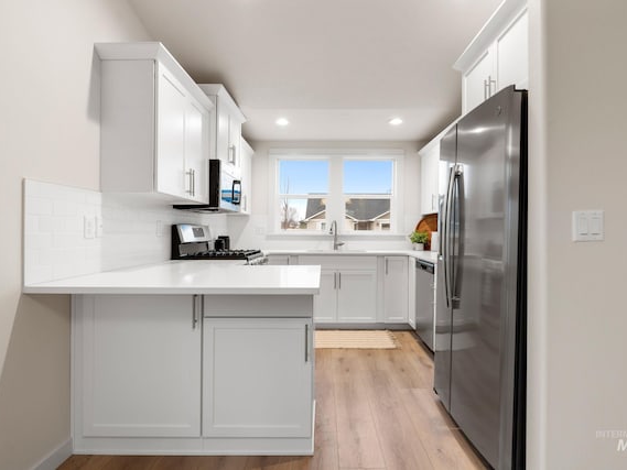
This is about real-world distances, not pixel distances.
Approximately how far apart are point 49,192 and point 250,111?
2.47m

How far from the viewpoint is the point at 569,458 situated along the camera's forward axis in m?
1.47

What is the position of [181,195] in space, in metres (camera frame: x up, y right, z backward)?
(0.26, -0.86, -2.50)

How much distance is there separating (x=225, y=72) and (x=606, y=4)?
97.2 inches

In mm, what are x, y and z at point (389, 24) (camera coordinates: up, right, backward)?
(1331, 481, -2384)

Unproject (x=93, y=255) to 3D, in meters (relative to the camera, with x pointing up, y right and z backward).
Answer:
(-0.11, -1.18, -2.05)

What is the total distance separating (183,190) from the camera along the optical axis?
2.55 m

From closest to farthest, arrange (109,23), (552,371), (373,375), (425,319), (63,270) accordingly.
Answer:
(552,371) < (63,270) < (109,23) < (373,375) < (425,319)

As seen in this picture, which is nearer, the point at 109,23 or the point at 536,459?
the point at 536,459

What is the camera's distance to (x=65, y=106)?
1799 mm

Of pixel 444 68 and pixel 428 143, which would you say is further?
pixel 428 143

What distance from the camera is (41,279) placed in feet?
5.43

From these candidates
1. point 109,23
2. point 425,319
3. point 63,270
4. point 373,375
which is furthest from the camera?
point 425,319

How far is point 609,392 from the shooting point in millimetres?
1445

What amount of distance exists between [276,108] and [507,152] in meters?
2.60

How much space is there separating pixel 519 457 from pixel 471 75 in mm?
2121

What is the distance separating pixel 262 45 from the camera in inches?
104

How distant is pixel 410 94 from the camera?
336 centimetres

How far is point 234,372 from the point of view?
1.79 metres

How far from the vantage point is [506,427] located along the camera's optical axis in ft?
5.20

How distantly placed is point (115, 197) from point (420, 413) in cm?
224

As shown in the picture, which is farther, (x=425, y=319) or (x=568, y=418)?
(x=425, y=319)

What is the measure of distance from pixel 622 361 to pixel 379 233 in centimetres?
360
